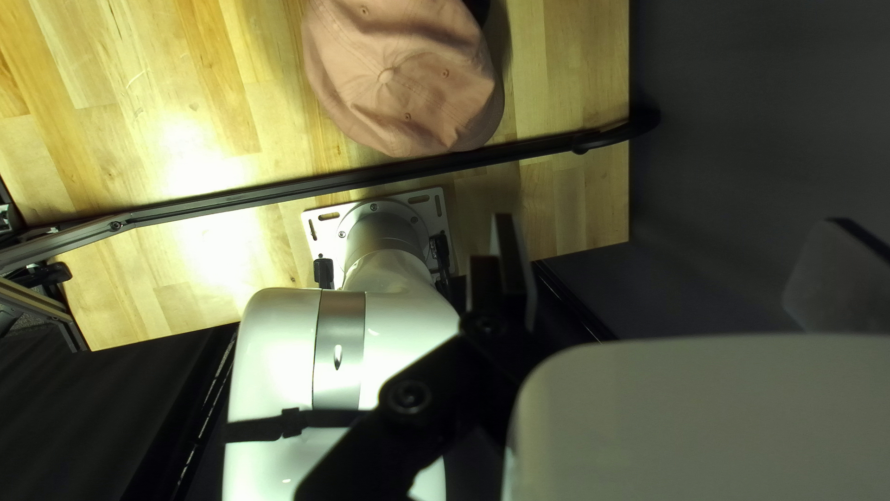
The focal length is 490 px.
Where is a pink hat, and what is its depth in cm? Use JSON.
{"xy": [403, 69], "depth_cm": 45.8}
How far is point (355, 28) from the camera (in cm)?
41.8
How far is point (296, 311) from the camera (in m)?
0.36
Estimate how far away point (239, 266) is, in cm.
65.6
